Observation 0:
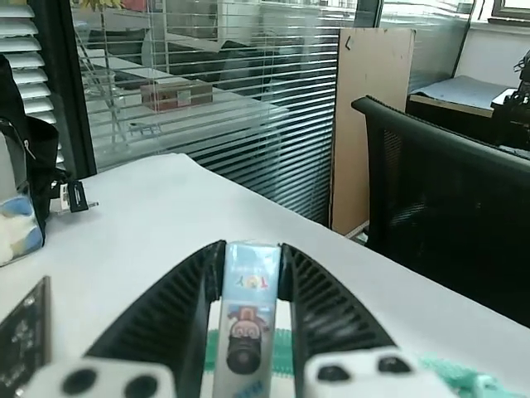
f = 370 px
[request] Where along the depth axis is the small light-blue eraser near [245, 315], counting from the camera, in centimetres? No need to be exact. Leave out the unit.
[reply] 13
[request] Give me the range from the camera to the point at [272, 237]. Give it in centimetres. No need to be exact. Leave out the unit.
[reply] 50
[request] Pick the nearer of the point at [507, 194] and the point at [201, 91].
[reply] point at [507, 194]
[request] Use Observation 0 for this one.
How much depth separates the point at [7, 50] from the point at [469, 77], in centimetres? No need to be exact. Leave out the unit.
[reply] 146
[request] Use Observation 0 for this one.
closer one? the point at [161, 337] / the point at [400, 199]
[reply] point at [161, 337]
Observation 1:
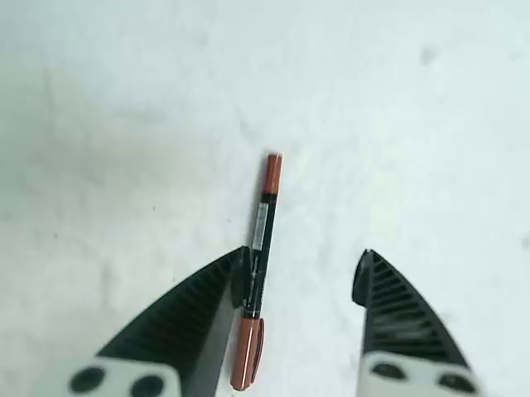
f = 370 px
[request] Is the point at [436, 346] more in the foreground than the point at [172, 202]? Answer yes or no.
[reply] Yes.
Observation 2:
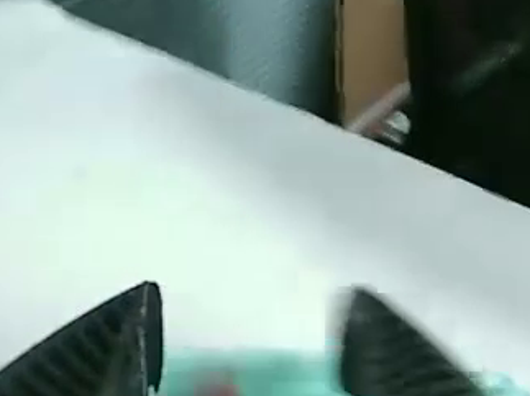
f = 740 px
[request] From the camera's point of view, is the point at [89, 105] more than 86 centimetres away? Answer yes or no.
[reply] No.
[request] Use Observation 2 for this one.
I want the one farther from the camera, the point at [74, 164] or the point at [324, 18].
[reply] point at [324, 18]
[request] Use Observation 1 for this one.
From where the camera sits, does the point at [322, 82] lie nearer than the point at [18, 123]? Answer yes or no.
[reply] No.
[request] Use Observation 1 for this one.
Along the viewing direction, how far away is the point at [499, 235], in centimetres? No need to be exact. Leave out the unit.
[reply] 27
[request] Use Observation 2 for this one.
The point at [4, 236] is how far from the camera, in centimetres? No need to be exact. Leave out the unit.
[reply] 47
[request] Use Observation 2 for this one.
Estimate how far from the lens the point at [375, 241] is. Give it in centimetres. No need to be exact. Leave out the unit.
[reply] 46
